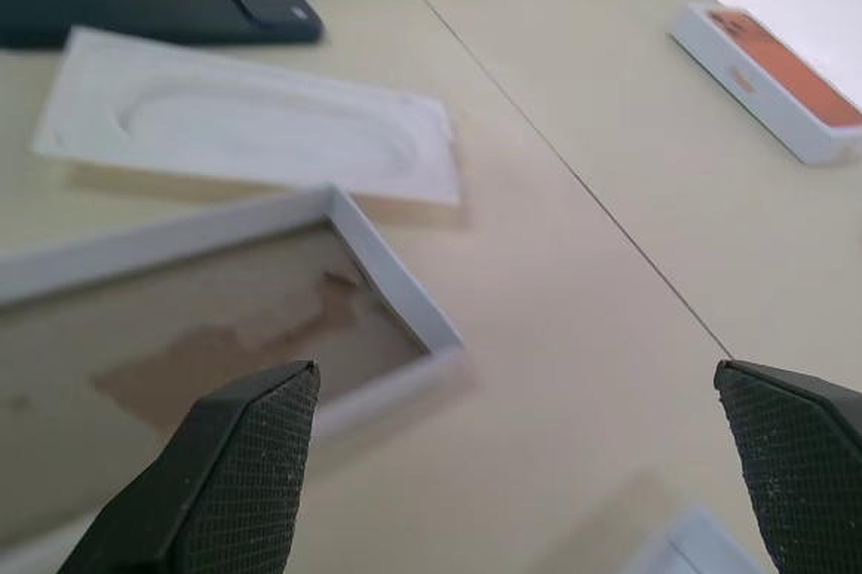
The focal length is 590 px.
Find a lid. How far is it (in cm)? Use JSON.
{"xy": [143, 104], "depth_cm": 25.6}
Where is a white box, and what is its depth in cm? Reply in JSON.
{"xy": [798, 107], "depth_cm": 47.8}
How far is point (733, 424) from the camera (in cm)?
9.9
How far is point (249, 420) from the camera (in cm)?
7.2
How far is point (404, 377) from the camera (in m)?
0.218
